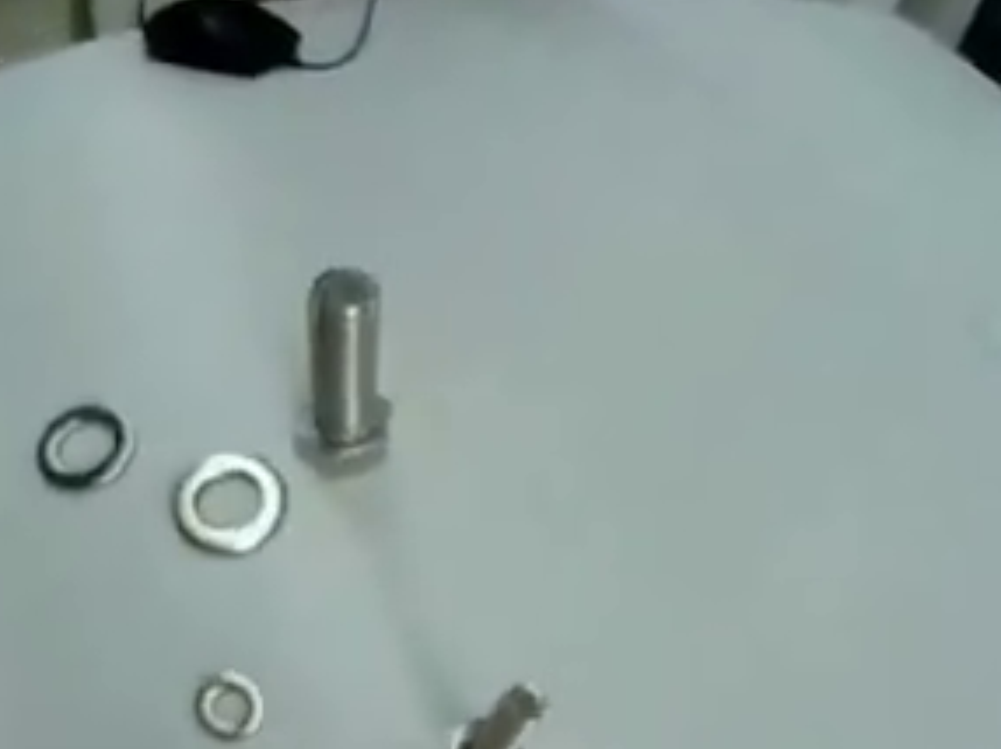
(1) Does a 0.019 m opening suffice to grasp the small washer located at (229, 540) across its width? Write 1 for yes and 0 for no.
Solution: 0
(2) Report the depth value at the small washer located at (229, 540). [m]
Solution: About 0.221 m
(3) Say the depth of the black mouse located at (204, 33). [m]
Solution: About 0.383 m
